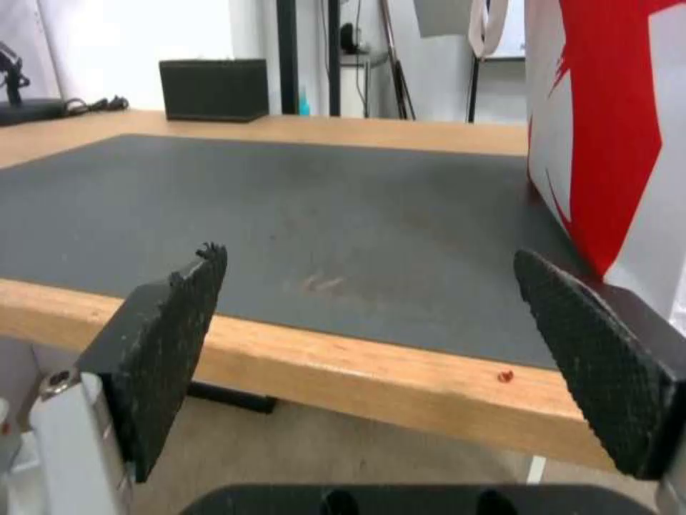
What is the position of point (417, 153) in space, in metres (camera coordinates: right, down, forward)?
(0.112, -0.119, 0.538)

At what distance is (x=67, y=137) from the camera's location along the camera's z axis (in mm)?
671

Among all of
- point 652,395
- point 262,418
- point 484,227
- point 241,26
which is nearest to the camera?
point 652,395

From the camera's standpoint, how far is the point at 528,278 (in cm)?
11.8

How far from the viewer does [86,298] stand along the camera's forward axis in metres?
0.256

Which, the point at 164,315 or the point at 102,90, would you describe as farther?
the point at 102,90

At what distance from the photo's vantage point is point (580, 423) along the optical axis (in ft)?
0.550

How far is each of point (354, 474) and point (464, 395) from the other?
0.953 meters

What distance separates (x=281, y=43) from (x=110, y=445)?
3.201 ft

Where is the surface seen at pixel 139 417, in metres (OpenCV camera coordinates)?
(-0.043, 0.025, 0.073)

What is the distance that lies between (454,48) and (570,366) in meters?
2.995

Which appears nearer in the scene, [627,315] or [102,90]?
[627,315]

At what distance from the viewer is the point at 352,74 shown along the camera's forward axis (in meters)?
1.802

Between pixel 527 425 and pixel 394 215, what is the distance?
0.660ft

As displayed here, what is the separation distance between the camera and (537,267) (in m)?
0.112

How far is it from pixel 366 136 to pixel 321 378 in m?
0.491

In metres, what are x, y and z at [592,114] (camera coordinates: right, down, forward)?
(0.146, -0.063, 0.205)

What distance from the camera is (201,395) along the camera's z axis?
1243 millimetres

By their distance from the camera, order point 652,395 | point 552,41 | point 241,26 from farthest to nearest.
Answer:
point 241,26 > point 552,41 > point 652,395

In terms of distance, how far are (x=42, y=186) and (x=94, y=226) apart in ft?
0.560

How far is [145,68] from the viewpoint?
90.4cm

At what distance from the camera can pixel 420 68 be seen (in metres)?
2.833

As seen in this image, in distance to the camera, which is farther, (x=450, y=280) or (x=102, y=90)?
(x=102, y=90)
